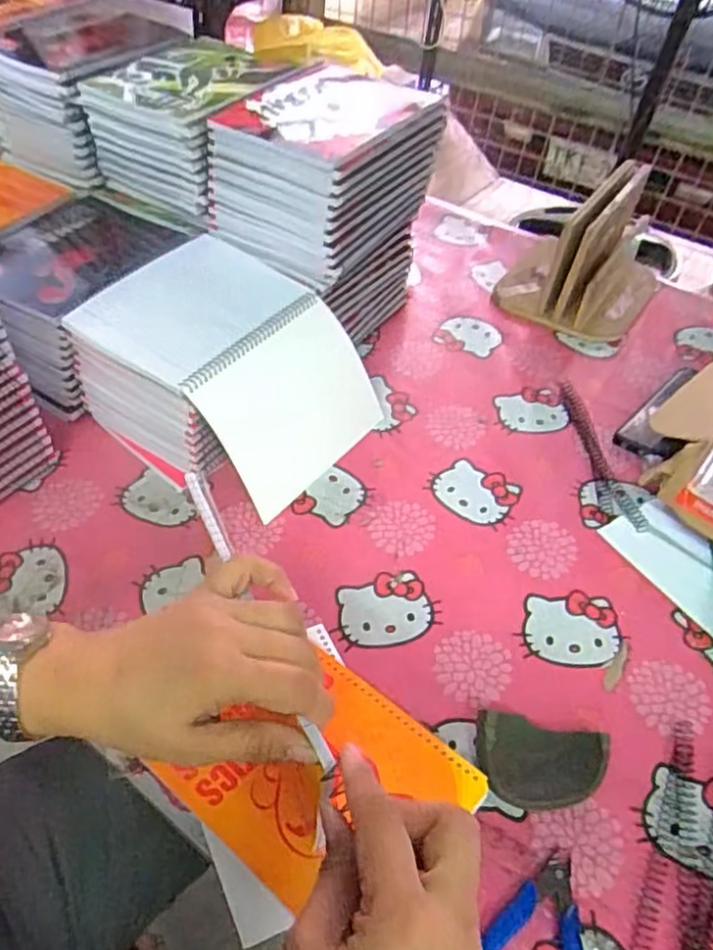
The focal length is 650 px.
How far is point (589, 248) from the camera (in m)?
0.731
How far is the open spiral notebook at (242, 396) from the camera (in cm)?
63.0
